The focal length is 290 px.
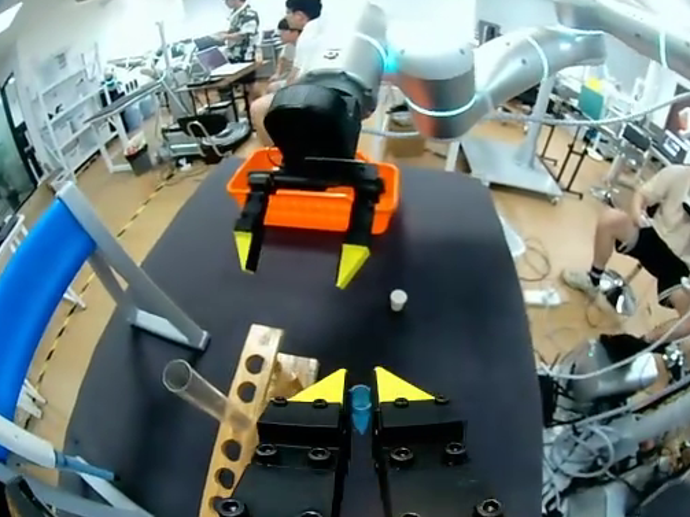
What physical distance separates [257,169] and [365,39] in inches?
14.38

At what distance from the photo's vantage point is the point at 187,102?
208.2 cm

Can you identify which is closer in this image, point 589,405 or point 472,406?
point 472,406

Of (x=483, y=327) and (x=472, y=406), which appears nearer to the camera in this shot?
(x=472, y=406)

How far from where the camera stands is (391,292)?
0.428 meters

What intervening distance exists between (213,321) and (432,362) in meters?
0.316

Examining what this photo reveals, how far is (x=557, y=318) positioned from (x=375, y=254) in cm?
129.3

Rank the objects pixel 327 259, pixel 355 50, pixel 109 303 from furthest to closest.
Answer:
pixel 109 303
pixel 327 259
pixel 355 50

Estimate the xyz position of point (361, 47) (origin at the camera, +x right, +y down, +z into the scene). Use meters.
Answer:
(0.015, -0.231, 0.257)

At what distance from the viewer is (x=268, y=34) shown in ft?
11.590

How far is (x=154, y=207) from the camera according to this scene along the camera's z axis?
1888 millimetres

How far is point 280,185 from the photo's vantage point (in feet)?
0.925

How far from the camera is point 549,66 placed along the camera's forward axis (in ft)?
1.005

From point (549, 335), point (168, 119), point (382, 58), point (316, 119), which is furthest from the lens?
point (168, 119)

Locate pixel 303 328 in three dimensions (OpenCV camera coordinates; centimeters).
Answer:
(-5.7, 9.6, 39.0)

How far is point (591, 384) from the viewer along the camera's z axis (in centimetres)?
67.5

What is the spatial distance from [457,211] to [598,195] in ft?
8.947

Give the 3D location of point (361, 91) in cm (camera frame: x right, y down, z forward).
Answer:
(1.5, -16.6, 25.5)

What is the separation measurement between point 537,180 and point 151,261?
244.3 cm

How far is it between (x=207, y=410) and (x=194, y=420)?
0.654 feet

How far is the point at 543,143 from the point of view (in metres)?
2.578

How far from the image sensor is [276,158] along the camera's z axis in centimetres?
56.4

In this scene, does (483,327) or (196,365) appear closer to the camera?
(196,365)
